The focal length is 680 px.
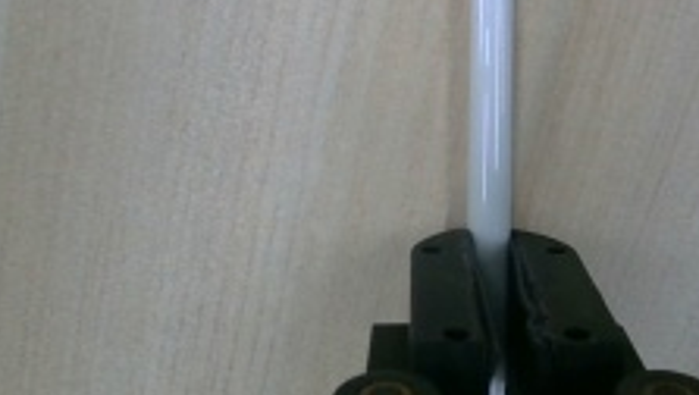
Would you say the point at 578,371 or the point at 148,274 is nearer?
the point at 578,371

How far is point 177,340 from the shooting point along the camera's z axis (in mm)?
118

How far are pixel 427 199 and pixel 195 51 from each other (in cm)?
4.3

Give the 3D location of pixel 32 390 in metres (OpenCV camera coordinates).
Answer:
(-0.054, 0.034, 0.123)

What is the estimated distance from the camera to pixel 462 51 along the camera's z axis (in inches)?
4.16

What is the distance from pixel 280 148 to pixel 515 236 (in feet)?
0.13

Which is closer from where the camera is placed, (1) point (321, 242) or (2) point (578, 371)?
(2) point (578, 371)

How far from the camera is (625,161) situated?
4.10 inches

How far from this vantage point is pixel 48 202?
0.388ft

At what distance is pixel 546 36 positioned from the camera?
10.4cm

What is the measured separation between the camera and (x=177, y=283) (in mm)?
117

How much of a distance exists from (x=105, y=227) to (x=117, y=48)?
29mm

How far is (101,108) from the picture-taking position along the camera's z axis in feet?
0.38

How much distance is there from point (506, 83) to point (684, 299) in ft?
0.15

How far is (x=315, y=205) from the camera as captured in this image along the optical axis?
0.367 feet

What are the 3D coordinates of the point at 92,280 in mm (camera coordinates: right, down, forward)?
(-42, 14, 119)

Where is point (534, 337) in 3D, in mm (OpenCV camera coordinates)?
(21, 16, 75)

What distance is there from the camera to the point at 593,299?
77 millimetres

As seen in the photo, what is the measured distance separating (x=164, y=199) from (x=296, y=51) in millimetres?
32

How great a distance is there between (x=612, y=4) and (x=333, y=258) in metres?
0.06
